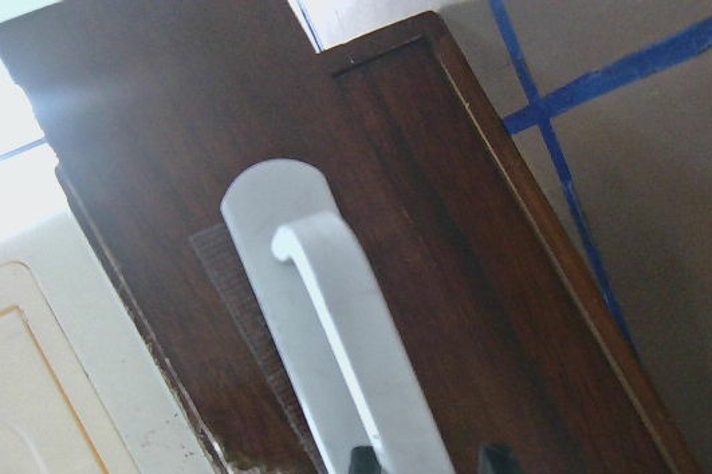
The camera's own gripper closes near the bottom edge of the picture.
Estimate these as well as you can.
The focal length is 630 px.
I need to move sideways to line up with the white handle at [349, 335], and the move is 2.0 cm to the left.
